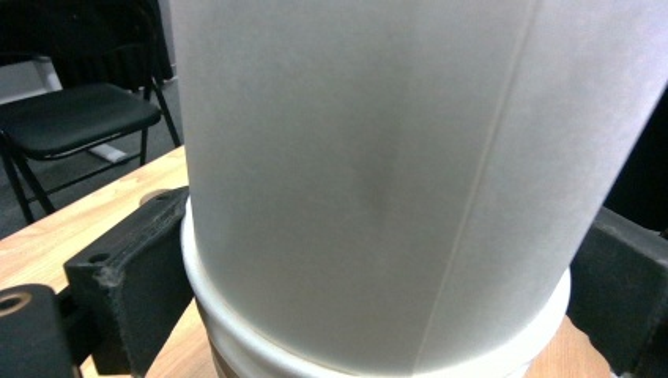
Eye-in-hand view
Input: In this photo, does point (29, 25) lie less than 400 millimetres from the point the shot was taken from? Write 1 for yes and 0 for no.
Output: 0
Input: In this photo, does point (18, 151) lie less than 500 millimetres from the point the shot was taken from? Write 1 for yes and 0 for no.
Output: 0
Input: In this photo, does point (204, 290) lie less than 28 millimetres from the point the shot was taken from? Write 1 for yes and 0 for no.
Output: 0
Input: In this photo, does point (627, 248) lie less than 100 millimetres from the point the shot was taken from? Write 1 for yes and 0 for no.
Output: 1
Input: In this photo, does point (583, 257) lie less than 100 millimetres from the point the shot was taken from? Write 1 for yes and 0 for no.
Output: 1
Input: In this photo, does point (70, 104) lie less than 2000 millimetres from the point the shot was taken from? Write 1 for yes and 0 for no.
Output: 1
